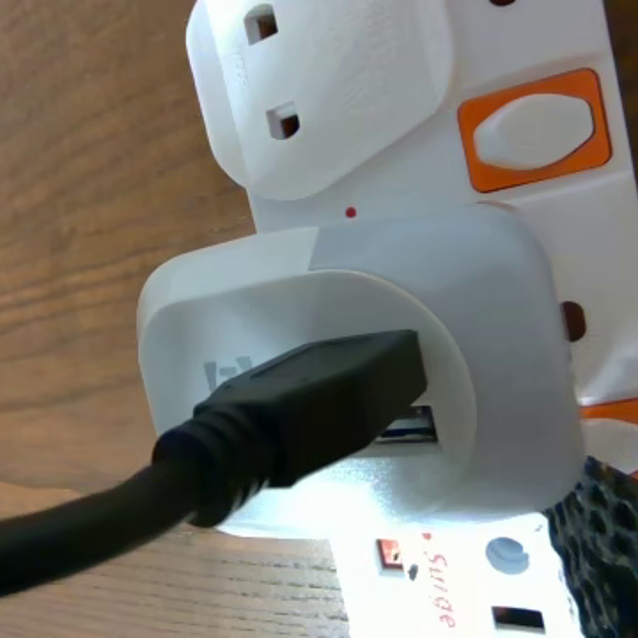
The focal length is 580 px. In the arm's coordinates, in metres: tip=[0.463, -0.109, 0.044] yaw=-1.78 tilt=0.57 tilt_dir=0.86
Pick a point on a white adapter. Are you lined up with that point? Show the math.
White adapter: at (445, 277)
Spot straight below the gripper: (243, 527)
Offset right in the picture: about 0.030 m
Offset up in the picture: about 0.043 m
Picture right, in the arm's axes = (cos(yaw), sin(yaw)) = (cos(-1.78), sin(-1.78)) = (-0.208, -0.978)
Picture up, in the arm's axes = (-sin(yaw), cos(yaw)) = (0.978, -0.208)
Move = offset right * picture right + offset up * picture up = 0.030 * (-0.208, -0.978) + 0.043 * (0.978, -0.208) = (0.036, -0.038) m
Goal = tip + move = (0.463, -0.109) + (0.036, -0.038) = (0.499, -0.147) m
Length of the move = sqrt(0.036^2 + (-0.038)^2) = 0.052 m
Lined up (within 0.02 m)? 0.052 >= 0.02, so no
